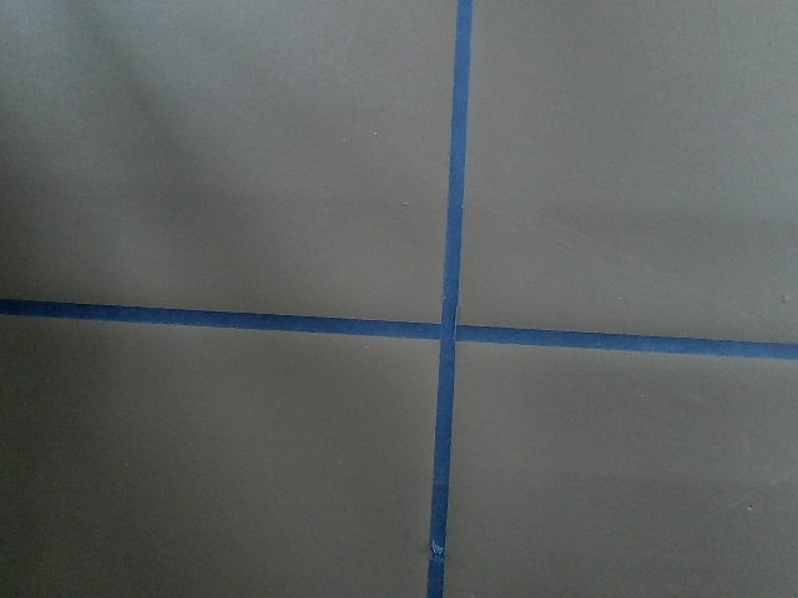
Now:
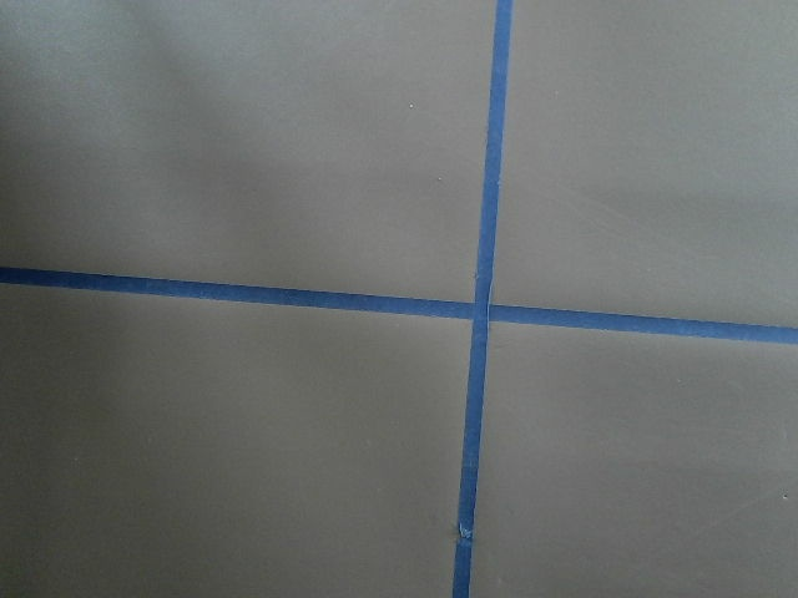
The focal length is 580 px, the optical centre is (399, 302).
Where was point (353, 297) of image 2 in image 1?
[323, 320]
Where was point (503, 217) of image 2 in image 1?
[467, 239]
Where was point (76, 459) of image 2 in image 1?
[55, 485]
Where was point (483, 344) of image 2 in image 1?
[450, 364]
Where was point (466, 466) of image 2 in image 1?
[437, 484]
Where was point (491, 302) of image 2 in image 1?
[458, 322]
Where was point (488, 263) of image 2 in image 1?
[454, 284]
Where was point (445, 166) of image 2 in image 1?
[410, 191]
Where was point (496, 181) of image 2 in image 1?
[460, 204]
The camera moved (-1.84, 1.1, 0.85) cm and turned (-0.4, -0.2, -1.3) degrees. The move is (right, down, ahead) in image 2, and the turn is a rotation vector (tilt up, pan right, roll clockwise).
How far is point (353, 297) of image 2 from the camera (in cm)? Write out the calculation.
Match in image 1: (323, 320)
Lens distortion: small
Without the rotation = (323, 320) rotated by (0.4, 0.2, 1.3) degrees = (325, 314)
Disparity in x = 325 - 353 = -28 px
Pixels from centre = 325 - 399 = -74 px
Depth = (focal length · move right - pixels from centre · move ahead) / disparity = (580 · (-1.84) - (-74) · 0.85) / (-28) = (-1067.2 - (-62.9)) / (-28) = -1004.3 / (-28) = 35.9 cm
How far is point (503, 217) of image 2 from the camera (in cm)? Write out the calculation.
Match in image 1: (467, 239)
Lens distortion: small
Without the rotation = (467, 239) rotated by (0.4, 0.2, 1.3) degrees = (471, 236)
Disparity in x = 471 - 503 = -32 px
Pixels from centre = 471 - 399 = 72 px
Depth = (focal length · move right - pixels from centre · move ahead) / disparity = (580 · (-1.84) - 72 · 0.85) / (-32) = (-1067.2 - 61.2) / (-32) = -1128.4 / (-32) = 35.3 cm
